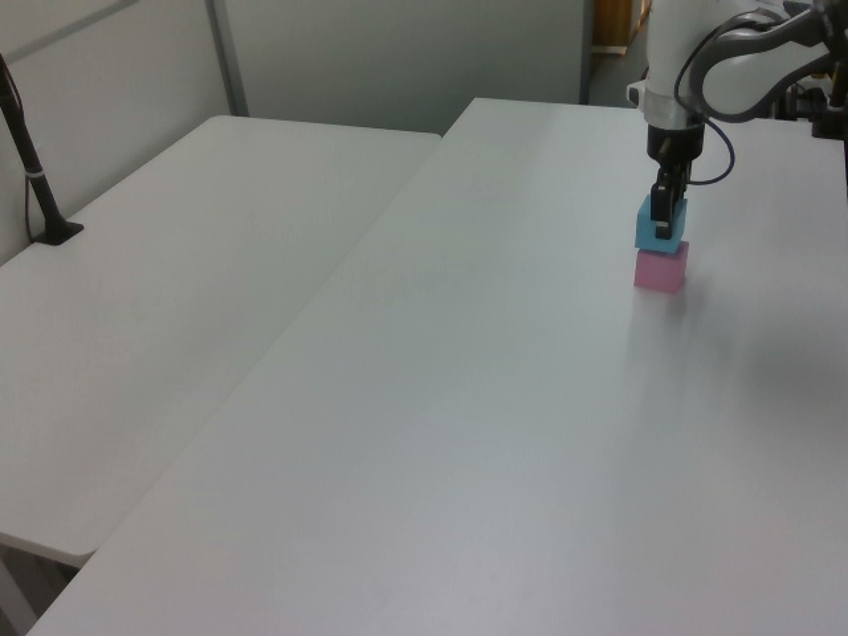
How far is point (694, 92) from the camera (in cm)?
96.1
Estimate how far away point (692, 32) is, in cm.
98.9
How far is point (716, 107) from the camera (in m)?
0.941
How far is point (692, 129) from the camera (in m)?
1.094
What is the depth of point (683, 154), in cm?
110.0
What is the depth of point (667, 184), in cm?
111.4
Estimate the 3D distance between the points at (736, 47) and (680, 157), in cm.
21.6
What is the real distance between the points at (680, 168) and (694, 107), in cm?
10.9
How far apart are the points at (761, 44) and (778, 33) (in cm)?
1.9
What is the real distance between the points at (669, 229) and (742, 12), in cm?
31.7
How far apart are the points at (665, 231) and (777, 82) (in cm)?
30.8
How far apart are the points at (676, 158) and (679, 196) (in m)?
0.063
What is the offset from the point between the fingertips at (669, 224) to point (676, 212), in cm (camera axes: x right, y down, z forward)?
1.5, -2.0, 1.7
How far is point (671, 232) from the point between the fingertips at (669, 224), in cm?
4.0
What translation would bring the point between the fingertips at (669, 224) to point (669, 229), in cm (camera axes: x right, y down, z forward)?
-1.1, 1.2, -3.8
